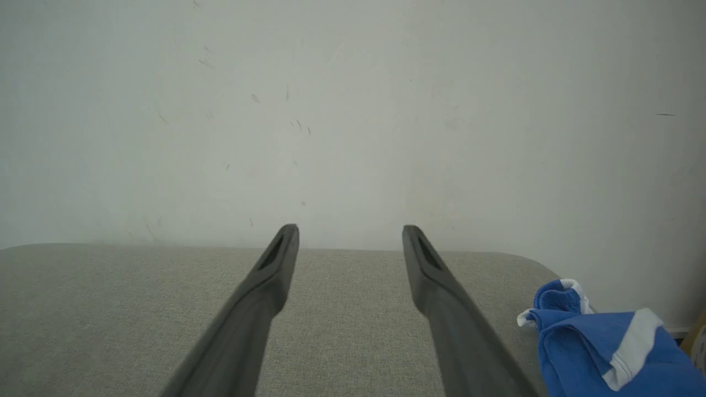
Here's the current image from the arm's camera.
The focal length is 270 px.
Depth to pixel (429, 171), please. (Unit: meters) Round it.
0.53
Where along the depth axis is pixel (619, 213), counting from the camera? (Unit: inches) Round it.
21
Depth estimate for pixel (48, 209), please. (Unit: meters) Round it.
0.65
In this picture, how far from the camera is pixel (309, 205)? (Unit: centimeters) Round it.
58
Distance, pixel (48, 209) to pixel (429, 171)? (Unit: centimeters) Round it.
91
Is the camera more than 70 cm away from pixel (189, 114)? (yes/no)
No.
